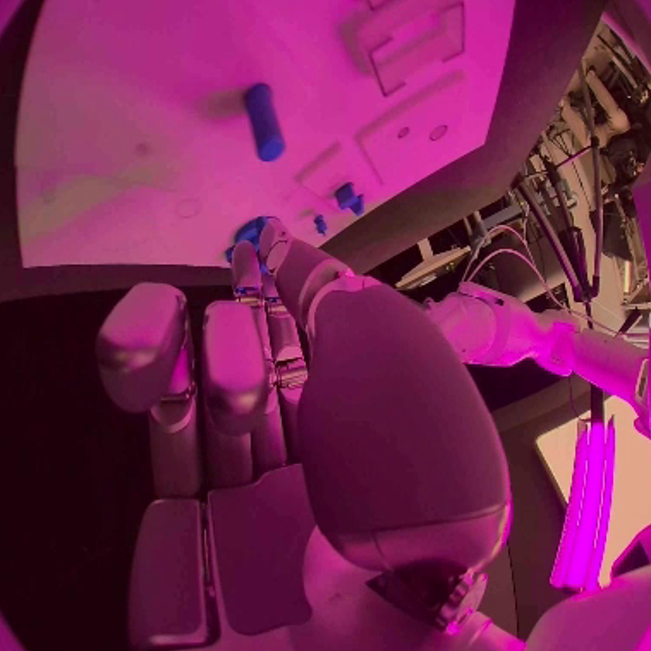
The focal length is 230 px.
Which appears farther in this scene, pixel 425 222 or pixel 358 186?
pixel 425 222

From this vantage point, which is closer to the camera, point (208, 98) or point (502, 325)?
point (208, 98)

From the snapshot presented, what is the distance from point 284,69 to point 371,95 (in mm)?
76

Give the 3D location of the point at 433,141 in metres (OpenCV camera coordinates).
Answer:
(0.125, -0.170, 0.216)

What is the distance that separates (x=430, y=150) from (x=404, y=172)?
0.042 metres

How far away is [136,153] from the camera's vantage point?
0.330 ft

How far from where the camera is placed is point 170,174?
13.2 cm

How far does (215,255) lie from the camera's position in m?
0.263

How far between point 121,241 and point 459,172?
0.470 m

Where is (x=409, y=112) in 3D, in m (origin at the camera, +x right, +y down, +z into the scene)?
(0.075, -0.152, 0.164)

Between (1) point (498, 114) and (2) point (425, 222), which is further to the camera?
(2) point (425, 222)

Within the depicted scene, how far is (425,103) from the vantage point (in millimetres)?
157

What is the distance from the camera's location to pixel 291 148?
170mm

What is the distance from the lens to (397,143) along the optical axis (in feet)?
0.662

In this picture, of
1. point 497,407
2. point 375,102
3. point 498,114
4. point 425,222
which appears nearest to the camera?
point 375,102

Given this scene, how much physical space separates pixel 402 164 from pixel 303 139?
0.450ft

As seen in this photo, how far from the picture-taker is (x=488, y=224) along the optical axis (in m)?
1.020

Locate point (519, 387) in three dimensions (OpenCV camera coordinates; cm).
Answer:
(223.1, 56.8, 205.2)

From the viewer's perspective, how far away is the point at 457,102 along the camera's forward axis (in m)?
0.164

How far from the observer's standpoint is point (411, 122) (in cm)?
17.7

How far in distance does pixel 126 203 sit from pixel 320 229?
0.210 m

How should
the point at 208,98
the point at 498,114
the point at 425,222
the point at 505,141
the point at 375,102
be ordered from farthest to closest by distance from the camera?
the point at 425,222, the point at 505,141, the point at 498,114, the point at 375,102, the point at 208,98

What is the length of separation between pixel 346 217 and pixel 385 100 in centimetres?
17.5
